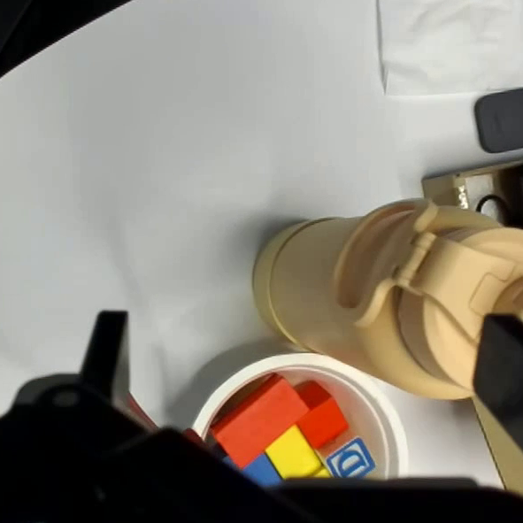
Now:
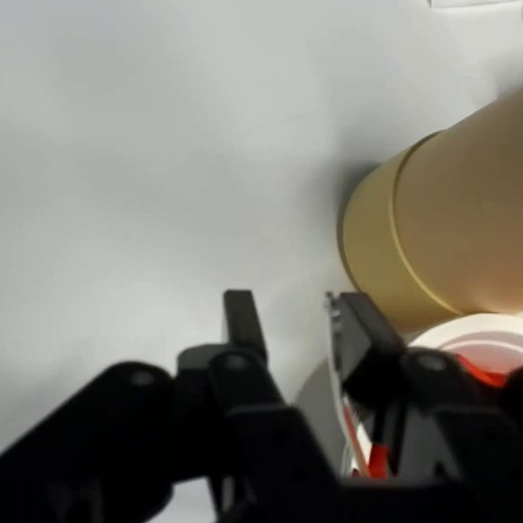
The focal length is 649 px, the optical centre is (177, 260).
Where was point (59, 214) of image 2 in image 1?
[60, 232]
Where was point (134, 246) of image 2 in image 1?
[106, 259]
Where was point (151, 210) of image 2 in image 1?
[122, 236]
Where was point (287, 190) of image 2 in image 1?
[223, 233]
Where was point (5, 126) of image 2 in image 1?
[33, 170]
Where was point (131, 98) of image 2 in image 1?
[122, 156]
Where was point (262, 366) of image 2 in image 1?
on the gripper
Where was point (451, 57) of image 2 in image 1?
[390, 140]
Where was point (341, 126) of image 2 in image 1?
[278, 189]
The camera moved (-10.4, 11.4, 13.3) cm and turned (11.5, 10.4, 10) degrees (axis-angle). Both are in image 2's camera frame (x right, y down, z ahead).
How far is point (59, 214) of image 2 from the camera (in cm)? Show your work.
Match in image 1: (60, 232)
Lens distortion: small
Without the rotation = (60, 232) rotated by (-11.5, -10.4, -10) degrees = (-61, 398)
Disparity in y = 398 − 214 = 184 px
Pixels from centre = 398 − 260 = 138 px
Depth = (focal length × move down − pixels from centre × move ahead) ÷ disparity = (649 × 11.4 − 138 × 13.3) ÷ 184 = (7398.6 − 1835.4) ÷ 184 = 5563.2 ÷ 184 = 30.2 cm
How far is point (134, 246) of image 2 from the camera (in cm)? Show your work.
Match in image 1: (106, 259)
Lens distortion: small
Without the rotation = (106, 259) rotated by (-11.5, -10.4, -10) degrees = (-7, 417)
Disparity in y = 417 − 246 = 171 px
Pixels from centre = 417 − 260 = 157 px
Depth = (focal length × move down − pixels from centre × move ahead) ÷ disparity = (649 × 11.4 − 157 × 13.3) ÷ 171 = (7398.6 − 2088.1) ÷ 171 = 5310.5 ÷ 171 = 31.1 cm
